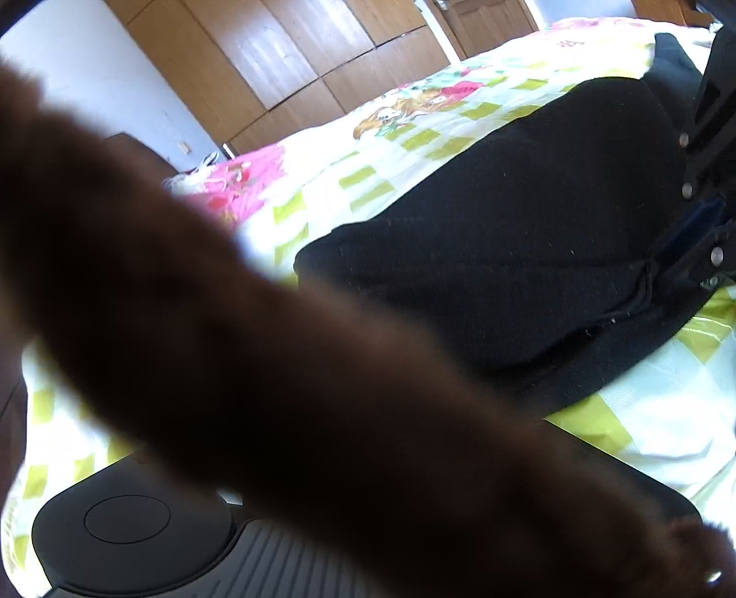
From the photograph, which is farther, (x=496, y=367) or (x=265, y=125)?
(x=265, y=125)

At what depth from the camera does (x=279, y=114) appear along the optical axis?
187.4cm

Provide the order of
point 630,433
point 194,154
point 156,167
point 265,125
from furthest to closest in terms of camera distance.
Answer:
point 265,125, point 194,154, point 156,167, point 630,433

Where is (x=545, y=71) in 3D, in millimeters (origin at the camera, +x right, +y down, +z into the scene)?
(309, -432, 431)

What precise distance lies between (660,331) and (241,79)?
7.749 feet

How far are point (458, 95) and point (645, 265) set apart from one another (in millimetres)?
582

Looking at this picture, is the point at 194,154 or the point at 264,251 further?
the point at 194,154

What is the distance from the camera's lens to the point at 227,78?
1.653 meters

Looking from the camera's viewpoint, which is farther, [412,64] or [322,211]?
[412,64]

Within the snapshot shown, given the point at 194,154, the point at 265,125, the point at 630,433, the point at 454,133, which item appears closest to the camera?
the point at 630,433

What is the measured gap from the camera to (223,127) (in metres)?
1.861

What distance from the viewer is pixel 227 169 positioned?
106.4 centimetres

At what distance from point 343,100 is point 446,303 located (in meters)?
2.203

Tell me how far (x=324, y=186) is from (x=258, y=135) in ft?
6.139

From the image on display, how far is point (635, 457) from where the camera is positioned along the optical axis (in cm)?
10.0

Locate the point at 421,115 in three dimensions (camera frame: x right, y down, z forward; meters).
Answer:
(0.095, -0.369, 0.551)

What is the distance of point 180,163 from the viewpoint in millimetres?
1455

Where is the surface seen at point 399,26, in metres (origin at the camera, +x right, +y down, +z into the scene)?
(0.189, -1.819, 1.584)

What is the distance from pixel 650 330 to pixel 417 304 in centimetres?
11.1

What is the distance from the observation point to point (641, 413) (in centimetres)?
10.8

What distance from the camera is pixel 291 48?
1.604 m

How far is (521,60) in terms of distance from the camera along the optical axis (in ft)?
1.817

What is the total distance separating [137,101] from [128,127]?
0.299 m
